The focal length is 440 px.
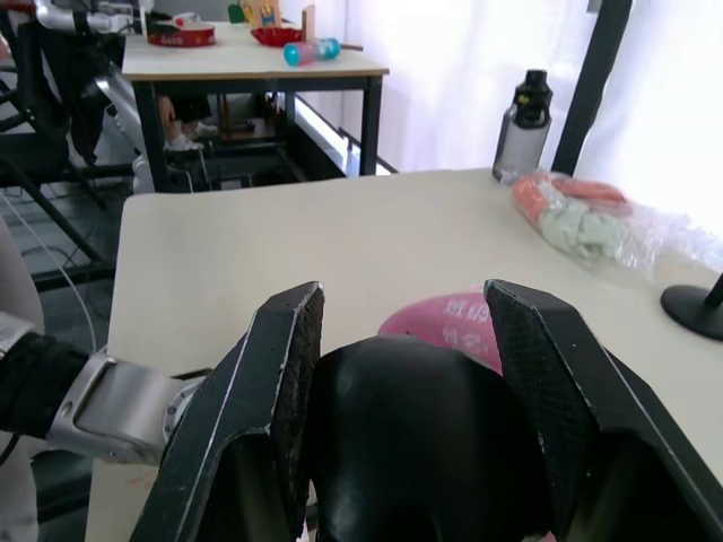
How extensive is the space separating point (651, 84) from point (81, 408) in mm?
939

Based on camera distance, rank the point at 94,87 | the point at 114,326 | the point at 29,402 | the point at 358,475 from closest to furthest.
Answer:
1. the point at 358,475
2. the point at 29,402
3. the point at 114,326
4. the point at 94,87

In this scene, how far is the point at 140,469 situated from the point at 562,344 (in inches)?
14.49

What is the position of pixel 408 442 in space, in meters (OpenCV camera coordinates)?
(0.007, 0.025, 0.065)

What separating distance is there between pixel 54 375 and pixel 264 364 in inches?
10.28

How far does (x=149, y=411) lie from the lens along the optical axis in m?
0.271

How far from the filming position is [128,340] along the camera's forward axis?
0.450 meters

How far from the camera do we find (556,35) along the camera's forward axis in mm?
935

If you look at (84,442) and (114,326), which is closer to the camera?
(84,442)

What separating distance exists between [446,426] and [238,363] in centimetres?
3.3

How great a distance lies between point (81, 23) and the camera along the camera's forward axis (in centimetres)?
135.2

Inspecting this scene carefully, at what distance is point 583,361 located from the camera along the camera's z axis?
0.208ft

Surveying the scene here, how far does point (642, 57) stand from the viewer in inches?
30.56

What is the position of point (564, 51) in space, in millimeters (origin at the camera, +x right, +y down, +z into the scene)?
(425, -459, 923)

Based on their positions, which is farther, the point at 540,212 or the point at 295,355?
the point at 540,212

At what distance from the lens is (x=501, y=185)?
0.831 m

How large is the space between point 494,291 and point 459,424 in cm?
3.6

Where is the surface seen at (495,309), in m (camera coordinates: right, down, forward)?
(0.029, 0.009, 0.095)

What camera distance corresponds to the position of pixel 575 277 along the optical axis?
59.3cm

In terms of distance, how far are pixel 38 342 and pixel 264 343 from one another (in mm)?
270

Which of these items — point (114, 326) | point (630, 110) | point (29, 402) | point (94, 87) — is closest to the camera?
point (29, 402)

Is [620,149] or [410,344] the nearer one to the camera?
[410,344]

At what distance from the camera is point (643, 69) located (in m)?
0.779
